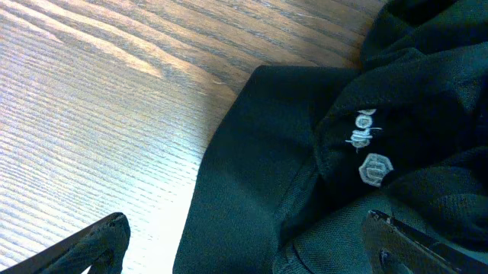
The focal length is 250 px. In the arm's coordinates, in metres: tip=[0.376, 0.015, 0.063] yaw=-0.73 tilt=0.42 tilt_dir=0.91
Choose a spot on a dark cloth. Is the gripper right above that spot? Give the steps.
Dark cloth: pixel (284, 200)
Spot straight below the gripper: (247, 186)
Error right in the picture ≈ 0.022 m
Error up in the picture ≈ -0.007 m
Picture right, in the arm's axes = (cos(yaw), sin(yaw)) = (cos(-0.73), sin(-0.73)) = (0.745, -0.667)
Picture up, in the arm's axes = (-sin(yaw), cos(yaw)) = (0.667, 0.745)
Move = error right · picture right + error up · picture up = 0.022 · (0.745, -0.667) + (-0.007) · (0.667, 0.745) = (0.012, -0.020) m
Target = tip + move = (0.376, 0.015) + (0.012, -0.020) = (0.388, -0.005) m
Distance to move = √(0.012² + (-0.020)²) = 0.023 m
Lined up (within 0.02 m)? 0.023 ≥ 0.02, so no
